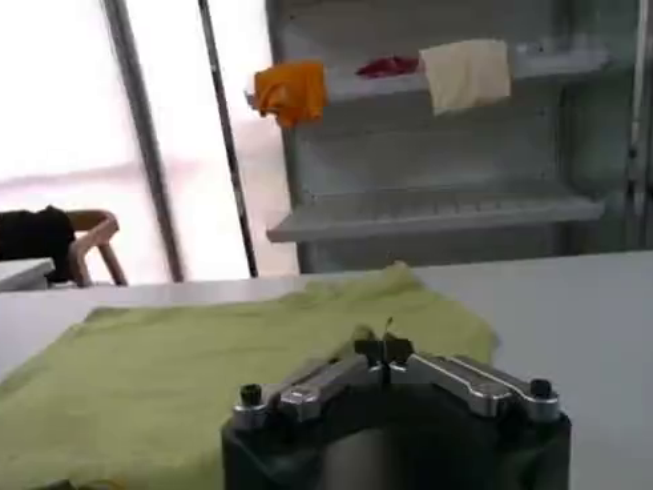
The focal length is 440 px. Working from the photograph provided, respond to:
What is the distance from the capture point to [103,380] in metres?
0.468

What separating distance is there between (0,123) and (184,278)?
105.1 cm

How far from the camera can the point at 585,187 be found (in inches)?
48.11

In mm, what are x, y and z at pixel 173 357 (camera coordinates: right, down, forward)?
(-164, 121, 491)

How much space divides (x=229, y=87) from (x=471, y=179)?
1.008 meters

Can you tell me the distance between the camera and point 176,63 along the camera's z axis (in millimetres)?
1834

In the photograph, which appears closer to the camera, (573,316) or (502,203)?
(573,316)

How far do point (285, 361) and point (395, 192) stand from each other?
3.689 feet

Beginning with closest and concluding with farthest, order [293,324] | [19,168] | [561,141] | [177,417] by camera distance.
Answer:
[177,417] < [293,324] < [561,141] < [19,168]

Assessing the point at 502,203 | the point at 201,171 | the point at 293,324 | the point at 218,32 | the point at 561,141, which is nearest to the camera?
the point at 293,324

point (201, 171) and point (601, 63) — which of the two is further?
point (201, 171)

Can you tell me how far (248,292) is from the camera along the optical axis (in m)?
0.658

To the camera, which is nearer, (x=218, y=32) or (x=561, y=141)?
(x=561, y=141)

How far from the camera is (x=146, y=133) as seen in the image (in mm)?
1947

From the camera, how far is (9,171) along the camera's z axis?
2.175 metres

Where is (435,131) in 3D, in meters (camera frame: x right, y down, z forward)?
(0.365, -0.378, 1.446)

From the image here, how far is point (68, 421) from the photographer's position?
1.331 ft

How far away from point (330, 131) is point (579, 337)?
1240 mm

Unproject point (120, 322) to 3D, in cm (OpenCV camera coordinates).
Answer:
(-27.3, 10.4, 61.2)

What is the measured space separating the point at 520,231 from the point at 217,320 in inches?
46.99

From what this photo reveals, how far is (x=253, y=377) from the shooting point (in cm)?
42.7

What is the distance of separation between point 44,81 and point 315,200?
1350 millimetres

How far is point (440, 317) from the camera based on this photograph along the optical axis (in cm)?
48.0
